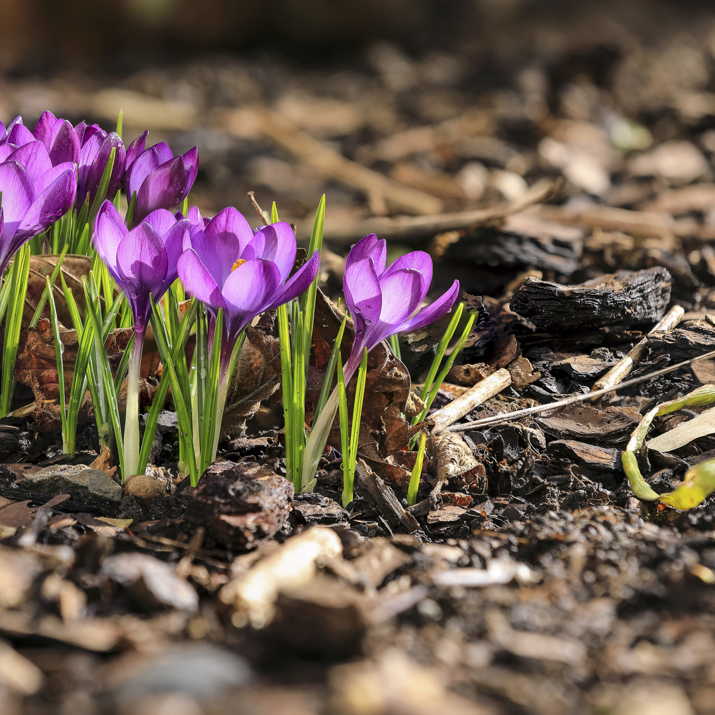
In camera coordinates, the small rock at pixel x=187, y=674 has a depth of 31 cm.
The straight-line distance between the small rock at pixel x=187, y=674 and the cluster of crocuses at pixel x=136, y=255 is 16 cm.
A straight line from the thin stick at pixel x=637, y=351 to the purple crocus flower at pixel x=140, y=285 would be 25 cm long.
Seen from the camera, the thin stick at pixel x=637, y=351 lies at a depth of 53 cm.
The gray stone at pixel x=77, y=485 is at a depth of 46 cm.
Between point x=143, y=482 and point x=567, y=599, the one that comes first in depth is point x=567, y=599.
